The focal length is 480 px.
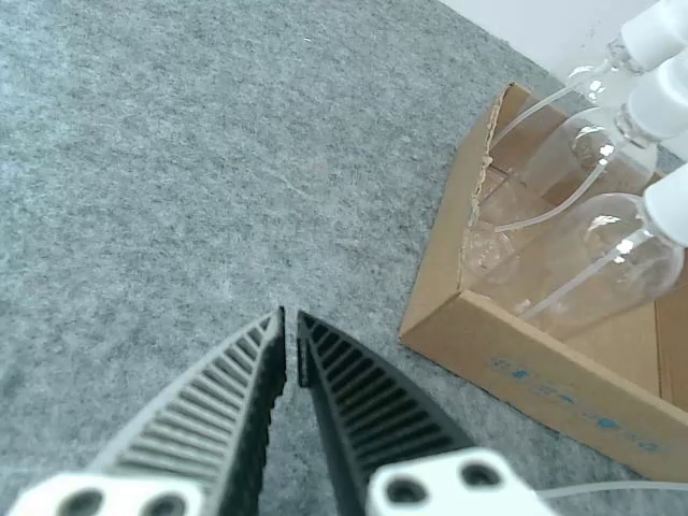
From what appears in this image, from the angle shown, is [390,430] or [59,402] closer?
[390,430]

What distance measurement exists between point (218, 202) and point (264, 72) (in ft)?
0.277

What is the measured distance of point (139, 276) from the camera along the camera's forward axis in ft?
0.592

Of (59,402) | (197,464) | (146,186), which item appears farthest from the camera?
(146,186)

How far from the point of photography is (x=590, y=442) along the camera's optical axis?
0.206 meters

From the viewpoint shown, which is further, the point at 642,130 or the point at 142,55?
the point at 142,55

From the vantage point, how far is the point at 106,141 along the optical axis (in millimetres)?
202

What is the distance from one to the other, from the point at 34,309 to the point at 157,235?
48 mm

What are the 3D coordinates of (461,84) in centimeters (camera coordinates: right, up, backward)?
(7.3, 10.7, -29.4)

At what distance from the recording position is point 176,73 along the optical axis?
0.229 m

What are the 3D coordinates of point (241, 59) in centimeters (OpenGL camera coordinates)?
(-5.1, 10.2, -24.6)

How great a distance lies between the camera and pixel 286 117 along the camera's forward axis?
0.780ft

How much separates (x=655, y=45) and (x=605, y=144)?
43 mm

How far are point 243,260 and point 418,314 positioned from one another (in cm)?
7.4

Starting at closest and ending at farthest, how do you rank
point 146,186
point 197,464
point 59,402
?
point 197,464 → point 59,402 → point 146,186

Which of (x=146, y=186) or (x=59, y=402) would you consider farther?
(x=146, y=186)

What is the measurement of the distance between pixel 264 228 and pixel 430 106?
0.131 m

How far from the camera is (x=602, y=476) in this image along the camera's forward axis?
0.202m

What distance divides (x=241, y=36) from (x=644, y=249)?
8.34 inches

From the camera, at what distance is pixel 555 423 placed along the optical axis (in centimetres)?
20.5

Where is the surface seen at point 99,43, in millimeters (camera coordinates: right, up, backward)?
(-112, 100, -224)

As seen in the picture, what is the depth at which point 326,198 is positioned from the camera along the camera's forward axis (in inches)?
8.77

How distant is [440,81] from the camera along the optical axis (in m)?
0.288
